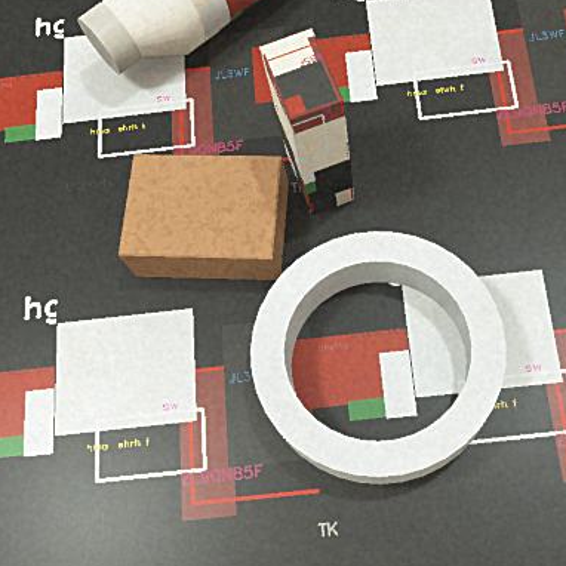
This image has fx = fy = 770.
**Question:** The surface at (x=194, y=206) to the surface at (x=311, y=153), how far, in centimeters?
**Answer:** 6.1

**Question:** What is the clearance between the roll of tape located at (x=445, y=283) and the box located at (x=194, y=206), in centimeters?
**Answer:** 0.7

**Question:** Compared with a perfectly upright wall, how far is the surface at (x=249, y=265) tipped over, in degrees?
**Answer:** 1

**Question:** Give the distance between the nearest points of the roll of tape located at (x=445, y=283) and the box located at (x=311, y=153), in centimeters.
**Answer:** 2.6

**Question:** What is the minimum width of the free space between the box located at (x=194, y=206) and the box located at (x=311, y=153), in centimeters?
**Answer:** 0.4

